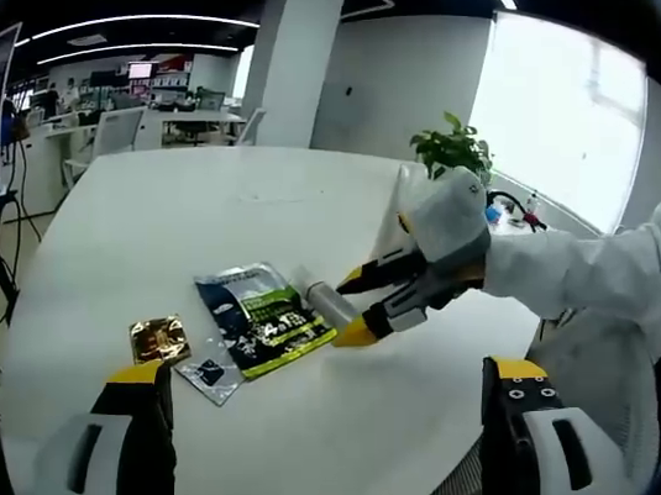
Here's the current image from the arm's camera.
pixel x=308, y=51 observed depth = 2.41 meters
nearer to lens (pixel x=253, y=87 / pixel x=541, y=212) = pixel x=541, y=212
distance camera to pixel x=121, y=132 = 1.17 meters
